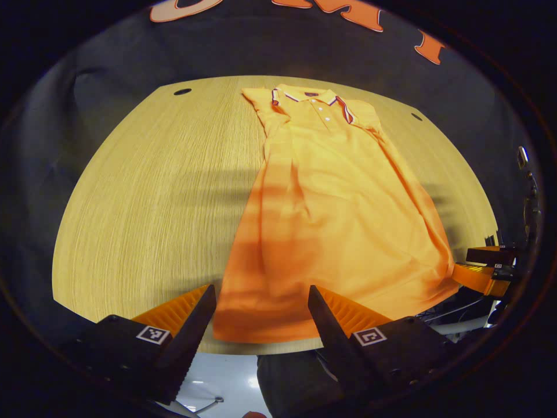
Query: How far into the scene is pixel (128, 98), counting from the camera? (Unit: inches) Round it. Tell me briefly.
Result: About 15 in from the camera.
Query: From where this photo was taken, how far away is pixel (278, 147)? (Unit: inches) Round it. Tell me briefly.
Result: Roughly 11 in.
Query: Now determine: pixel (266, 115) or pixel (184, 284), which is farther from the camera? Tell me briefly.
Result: Farther: pixel (266, 115)
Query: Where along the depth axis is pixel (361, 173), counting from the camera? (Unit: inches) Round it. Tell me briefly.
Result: About 11 in from the camera.
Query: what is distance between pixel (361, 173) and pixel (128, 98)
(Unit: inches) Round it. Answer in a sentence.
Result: I'd say 31 in.
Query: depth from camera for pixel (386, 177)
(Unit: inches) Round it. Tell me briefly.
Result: Close to 11 in.
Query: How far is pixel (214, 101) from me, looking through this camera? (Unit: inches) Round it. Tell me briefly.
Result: Roughly 15 in from the viewpoint.
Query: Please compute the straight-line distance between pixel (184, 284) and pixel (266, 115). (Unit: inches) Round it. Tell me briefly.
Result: Just about 14 in.
